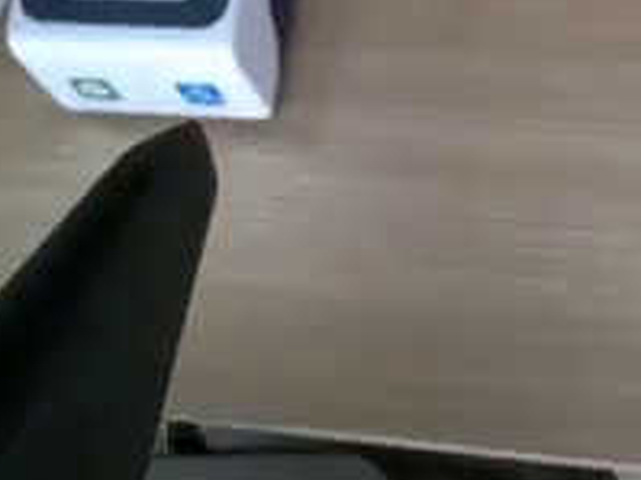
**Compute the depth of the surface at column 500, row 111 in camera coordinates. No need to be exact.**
It's 43 cm away.

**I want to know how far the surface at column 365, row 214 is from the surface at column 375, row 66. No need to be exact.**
approx 7 cm

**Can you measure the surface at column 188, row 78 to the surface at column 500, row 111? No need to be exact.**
They're about 13 cm apart.

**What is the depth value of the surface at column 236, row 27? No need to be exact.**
About 42 cm.

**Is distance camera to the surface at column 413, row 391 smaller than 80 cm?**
Yes.

